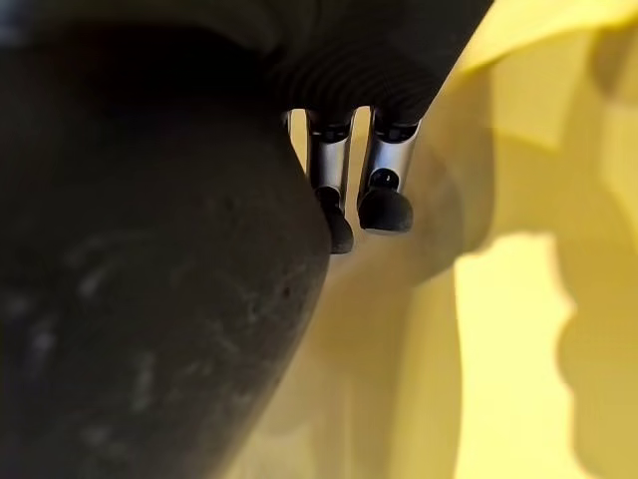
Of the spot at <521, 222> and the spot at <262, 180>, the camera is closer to the spot at <262, 180>.
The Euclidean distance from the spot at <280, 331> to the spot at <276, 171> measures 3cm.
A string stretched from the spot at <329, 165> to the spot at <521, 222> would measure 10cm.
